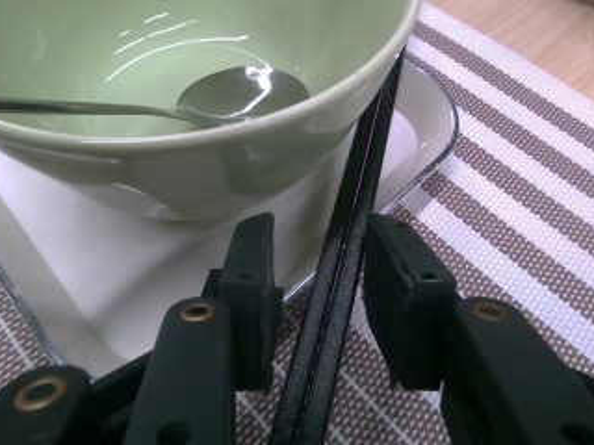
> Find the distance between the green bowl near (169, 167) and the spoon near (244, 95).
3 in.
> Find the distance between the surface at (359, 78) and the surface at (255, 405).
3 in.
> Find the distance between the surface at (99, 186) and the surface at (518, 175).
6 in.
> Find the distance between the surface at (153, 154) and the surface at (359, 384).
3 in.
